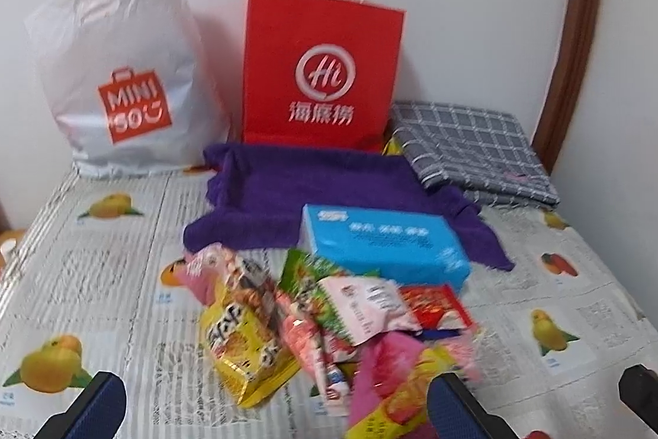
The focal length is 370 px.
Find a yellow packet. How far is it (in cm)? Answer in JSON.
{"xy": [252, 361], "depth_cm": 24.6}
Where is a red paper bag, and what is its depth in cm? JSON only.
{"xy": [321, 59], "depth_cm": 44.6}
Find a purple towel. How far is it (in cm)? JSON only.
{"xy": [262, 187], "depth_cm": 48.4}
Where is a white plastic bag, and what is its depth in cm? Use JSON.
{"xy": [127, 83], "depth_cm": 40.3}
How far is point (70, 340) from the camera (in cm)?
27.3
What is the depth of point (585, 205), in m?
0.58
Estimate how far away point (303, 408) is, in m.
0.25
